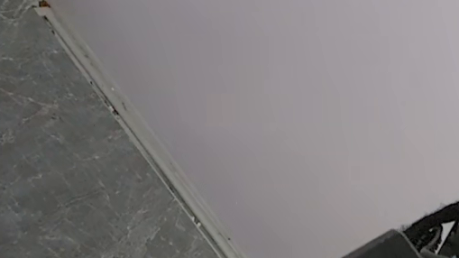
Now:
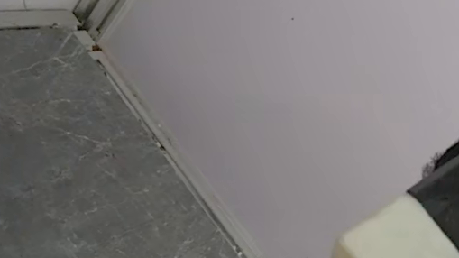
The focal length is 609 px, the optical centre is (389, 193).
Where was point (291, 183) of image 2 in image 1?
[253, 152]
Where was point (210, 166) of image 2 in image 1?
[167, 132]
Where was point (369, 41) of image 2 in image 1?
[335, 5]
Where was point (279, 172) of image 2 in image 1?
[240, 140]
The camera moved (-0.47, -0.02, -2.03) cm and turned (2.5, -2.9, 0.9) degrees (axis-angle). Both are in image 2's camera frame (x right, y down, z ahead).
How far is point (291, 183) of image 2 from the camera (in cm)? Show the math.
In image 1: (253, 152)
Lens distortion: small
Corrected for the turn = (253, 152) rotated by (-2.5, 2.9, -0.9) degrees = (285, 181)
Disparity in x = 285 - 291 = -6 px, too small to triangulate
Depth by eye ≈ 73.9 cm
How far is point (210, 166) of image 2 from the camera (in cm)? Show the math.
In image 1: (167, 132)
Lens distortion: small
Corrected for the turn = (167, 132) rotated by (-2.5, 2.9, -0.9) degrees = (201, 163)
Disparity in x = 201 - 210 = -9 px, too small to triangulate
Depth by eye ≈ 77.2 cm
